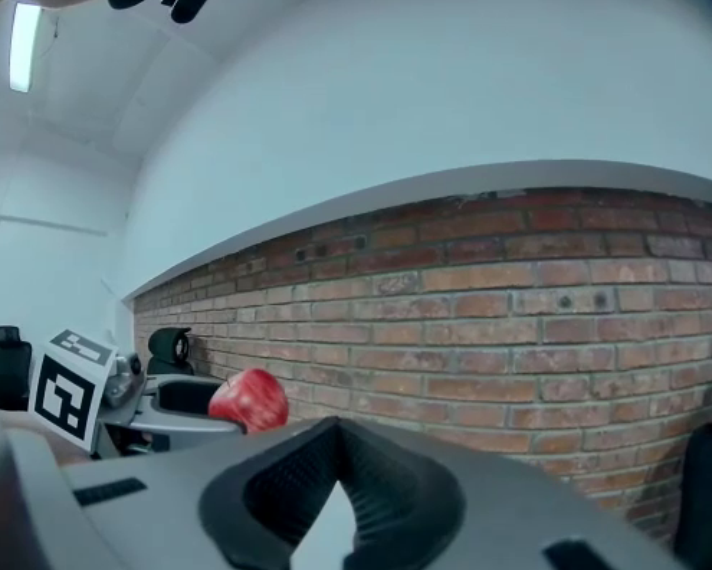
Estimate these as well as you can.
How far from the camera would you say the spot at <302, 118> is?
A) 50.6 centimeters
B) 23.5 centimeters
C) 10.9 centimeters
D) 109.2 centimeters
A) 50.6 centimeters
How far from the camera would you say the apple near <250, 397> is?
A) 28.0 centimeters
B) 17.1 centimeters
B) 17.1 centimeters
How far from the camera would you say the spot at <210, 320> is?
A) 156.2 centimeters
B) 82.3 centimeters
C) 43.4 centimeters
B) 82.3 centimeters
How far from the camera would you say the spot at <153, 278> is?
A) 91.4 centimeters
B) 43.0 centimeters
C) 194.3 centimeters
A) 91.4 centimeters
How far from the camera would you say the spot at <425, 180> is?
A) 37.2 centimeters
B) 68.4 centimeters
A) 37.2 centimeters
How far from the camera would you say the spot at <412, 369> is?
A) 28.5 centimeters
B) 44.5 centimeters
B) 44.5 centimeters
